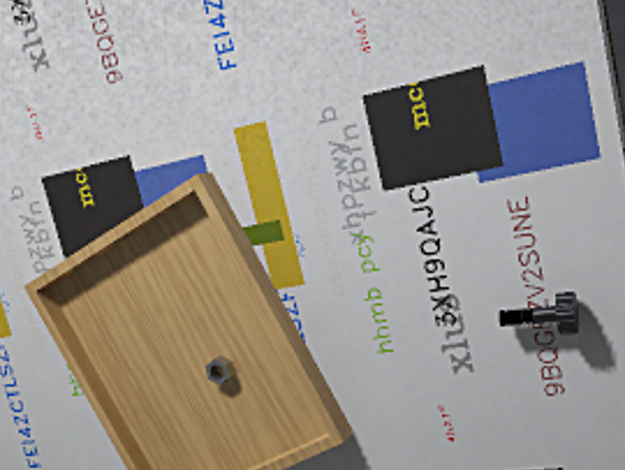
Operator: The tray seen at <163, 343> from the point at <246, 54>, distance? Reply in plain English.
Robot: The Euclidean distance from the tray seen at <163, 343> to the point at <246, 54> measures 16.2cm.
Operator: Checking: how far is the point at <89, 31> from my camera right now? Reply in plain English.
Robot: From the lens, the point at <89, 31> is about 44.2cm away.
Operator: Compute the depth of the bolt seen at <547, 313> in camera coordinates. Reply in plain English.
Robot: In camera coordinates, the bolt seen at <547, 313> has a depth of 34.9cm.
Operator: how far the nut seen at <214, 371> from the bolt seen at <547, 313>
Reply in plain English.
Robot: The real-world distance between the nut seen at <214, 371> and the bolt seen at <547, 313> is approximately 18.4cm.
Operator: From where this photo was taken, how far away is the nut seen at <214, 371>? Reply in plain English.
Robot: The nut seen at <214, 371> has a depth from the camera of 43.5cm.
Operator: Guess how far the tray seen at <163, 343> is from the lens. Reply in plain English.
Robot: The tray seen at <163, 343> has a depth from the camera of 45.0cm.
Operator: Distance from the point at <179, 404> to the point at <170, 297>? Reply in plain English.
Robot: In the real scene, the point at <170, 297> and the point at <179, 404> are separated by 6.1cm, point to point.
